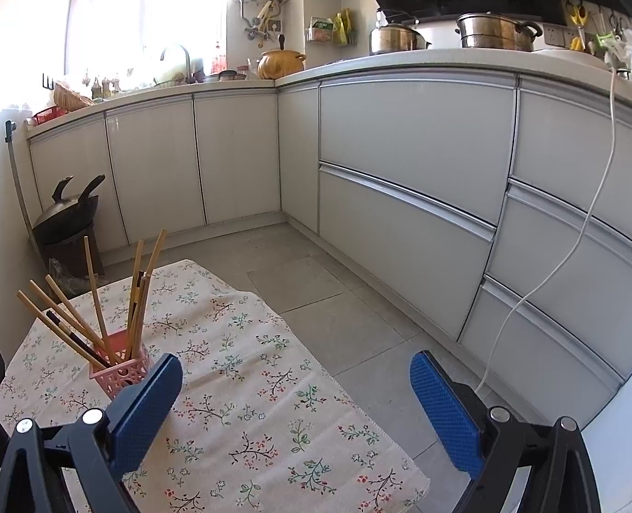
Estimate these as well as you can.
Q1. Tell me how much more distant the point at (211, 362) is than the point at (119, 380). I need it in cm.
A1. approx. 13.3 cm

Q2. How far does the holder located at (122, 373) lie from the point of view of this shot (cm)?
A2. approx. 24.9 cm

Q3. What margin of depth does the point at (172, 310) have over the point at (423, 377) (cm)?
A3. approx. 37.0 cm

Q4. Compute the depth of the point at (272, 387) in camera coordinates. I need it in cm.
A4. approx. 35.1 cm

Q5. The point at (431, 451) and the point at (110, 74): which of them is farther from the lens?
A5. the point at (110, 74)

Q6. How far do you reckon the holder located at (122, 373) is from the point at (272, 387) (cm)?
A6. approx. 19.8 cm

